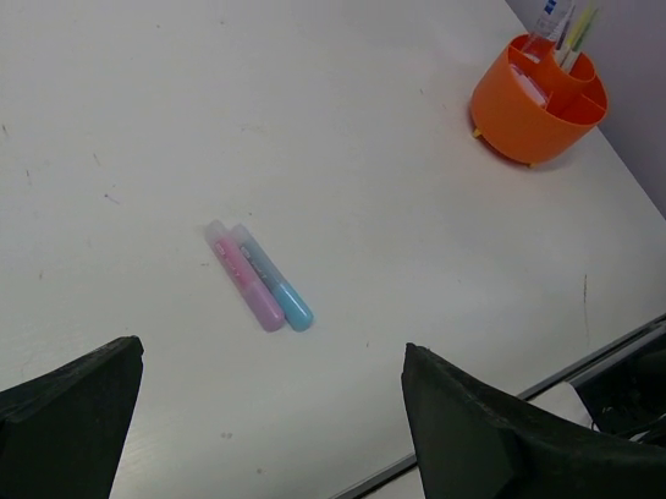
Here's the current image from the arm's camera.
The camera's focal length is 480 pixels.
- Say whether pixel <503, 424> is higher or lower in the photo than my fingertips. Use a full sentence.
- In the photo, pixel <503, 424> appears lower than the fingertips.
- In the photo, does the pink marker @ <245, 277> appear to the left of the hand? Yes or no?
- yes
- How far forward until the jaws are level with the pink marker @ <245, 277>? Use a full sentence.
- The pink marker @ <245, 277> lies ahead of the gripper tips, along the gripper axis, by 21.7 centimeters.
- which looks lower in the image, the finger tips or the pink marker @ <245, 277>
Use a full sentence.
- In the image, the finger tips appear lower than the pink marker @ <245, 277>.
